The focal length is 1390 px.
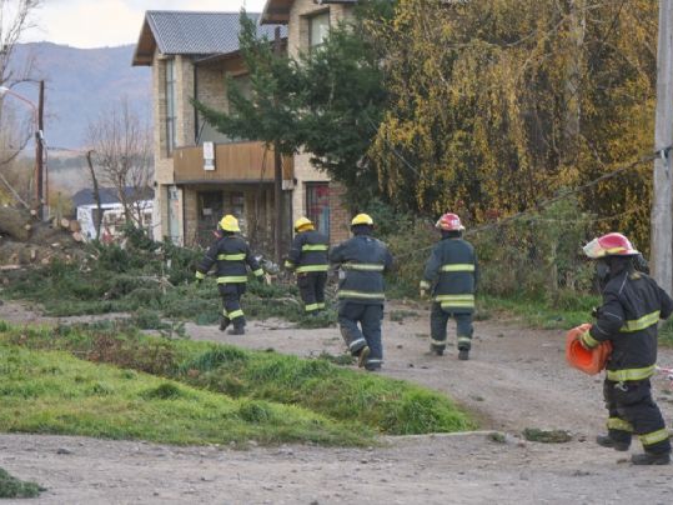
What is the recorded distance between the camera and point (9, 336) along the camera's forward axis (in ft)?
62.6

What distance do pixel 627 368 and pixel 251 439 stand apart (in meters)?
3.28

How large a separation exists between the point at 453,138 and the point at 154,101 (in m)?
28.6

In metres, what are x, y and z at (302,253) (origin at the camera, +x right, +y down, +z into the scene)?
(-0.49, 0.01, 20.01)

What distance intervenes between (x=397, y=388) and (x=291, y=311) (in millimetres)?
8258

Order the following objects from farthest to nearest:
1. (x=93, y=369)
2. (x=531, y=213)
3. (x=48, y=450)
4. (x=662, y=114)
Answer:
(x=531, y=213) → (x=662, y=114) → (x=93, y=369) → (x=48, y=450)

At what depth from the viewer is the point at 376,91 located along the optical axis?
27.7m

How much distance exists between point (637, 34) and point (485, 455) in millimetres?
13175

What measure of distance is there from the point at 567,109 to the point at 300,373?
1104 centimetres

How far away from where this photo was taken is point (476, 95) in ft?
80.7

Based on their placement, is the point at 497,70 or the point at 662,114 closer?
the point at 662,114

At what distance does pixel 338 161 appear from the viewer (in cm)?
2884

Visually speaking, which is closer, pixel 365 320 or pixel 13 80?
pixel 365 320

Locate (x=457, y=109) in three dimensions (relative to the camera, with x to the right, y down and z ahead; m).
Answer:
(2.23, -2.63, 25.61)

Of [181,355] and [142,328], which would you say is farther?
[142,328]

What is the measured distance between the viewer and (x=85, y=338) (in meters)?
18.7

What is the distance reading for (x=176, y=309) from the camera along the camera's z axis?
74.6ft

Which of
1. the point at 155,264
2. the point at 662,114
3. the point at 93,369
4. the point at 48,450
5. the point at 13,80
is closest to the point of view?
the point at 48,450

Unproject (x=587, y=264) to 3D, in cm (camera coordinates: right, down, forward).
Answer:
(411, 19, 2281)

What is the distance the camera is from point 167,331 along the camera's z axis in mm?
19737

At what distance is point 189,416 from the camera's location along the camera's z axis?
1256 centimetres

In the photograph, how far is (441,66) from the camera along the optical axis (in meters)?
25.6

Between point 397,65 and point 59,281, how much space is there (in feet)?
25.9
